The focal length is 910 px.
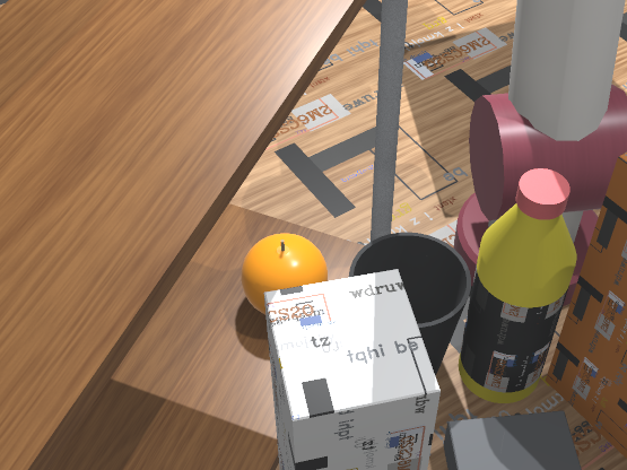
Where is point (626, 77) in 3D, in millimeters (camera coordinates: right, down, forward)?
(314, -159, 898)

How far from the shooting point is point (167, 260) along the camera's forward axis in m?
0.365

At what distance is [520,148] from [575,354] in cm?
14.6

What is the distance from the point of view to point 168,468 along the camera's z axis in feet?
2.005

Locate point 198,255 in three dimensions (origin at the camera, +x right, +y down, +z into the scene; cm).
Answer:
(-9.1, 1.7, 73.4)

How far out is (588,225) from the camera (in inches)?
28.31

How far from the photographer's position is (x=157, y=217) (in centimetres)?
38.0

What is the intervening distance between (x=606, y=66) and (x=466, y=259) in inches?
7.61

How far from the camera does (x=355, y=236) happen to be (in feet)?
2.498

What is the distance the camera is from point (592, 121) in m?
0.609

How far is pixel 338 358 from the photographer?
0.415 metres

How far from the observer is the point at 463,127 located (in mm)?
851

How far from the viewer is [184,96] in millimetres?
431

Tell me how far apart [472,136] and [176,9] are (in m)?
0.283

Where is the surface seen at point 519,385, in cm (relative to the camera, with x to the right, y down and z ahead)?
(14.5, 10.7, 63.6)
